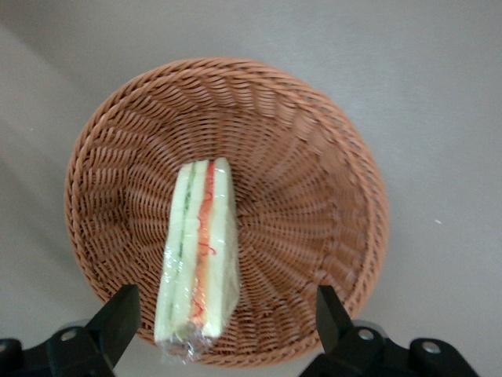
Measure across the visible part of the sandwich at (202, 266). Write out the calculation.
Physical size ≈ 16.0 cm
Endpoints: (189, 358), (218, 159)
Apparent size = √((218 - 189)² + (358 - 159)²) = 201 px
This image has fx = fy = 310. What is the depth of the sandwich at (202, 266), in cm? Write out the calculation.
Depth = focal length · physical size / apparent size = 310 · 16.0 / 201 = 24.7 cm
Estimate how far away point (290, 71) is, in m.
0.278
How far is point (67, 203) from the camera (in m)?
0.284
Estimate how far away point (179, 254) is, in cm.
23.9
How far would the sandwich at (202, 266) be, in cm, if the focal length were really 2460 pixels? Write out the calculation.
Depth = focal length · physical size / apparent size = 2460 · 16.0 / 201 = 195.8 cm
